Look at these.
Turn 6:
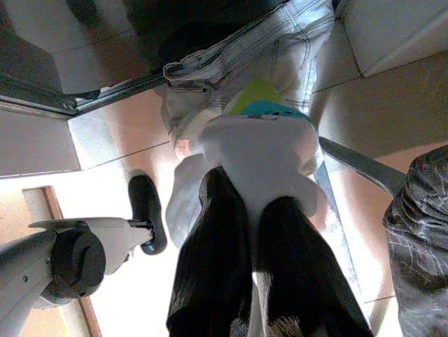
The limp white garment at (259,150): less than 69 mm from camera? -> no
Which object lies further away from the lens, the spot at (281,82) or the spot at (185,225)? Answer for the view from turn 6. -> the spot at (281,82)
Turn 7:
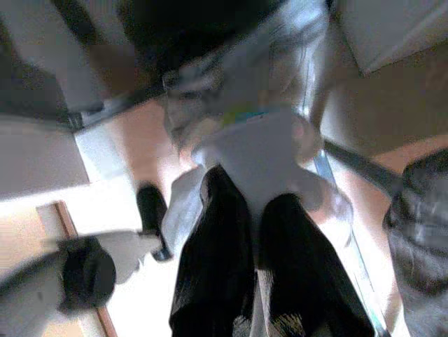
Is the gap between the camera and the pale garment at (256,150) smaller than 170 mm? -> yes
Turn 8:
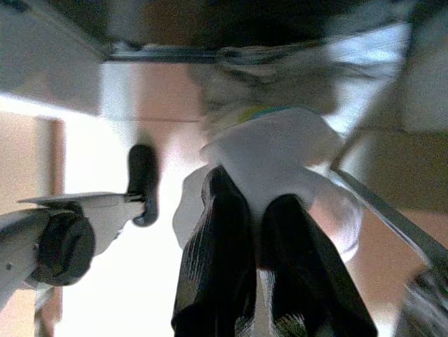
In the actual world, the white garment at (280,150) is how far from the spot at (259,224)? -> around 31 mm
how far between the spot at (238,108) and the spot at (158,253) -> around 389 mm
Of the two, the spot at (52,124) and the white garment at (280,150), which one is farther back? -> the spot at (52,124)
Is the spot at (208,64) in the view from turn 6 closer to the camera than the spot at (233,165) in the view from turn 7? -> no
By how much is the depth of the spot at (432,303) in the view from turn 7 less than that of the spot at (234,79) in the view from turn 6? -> 297 mm
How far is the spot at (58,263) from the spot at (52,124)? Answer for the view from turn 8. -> around 491 mm
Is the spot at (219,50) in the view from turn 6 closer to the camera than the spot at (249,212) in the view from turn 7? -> no
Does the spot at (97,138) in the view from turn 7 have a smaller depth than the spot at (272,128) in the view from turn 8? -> no
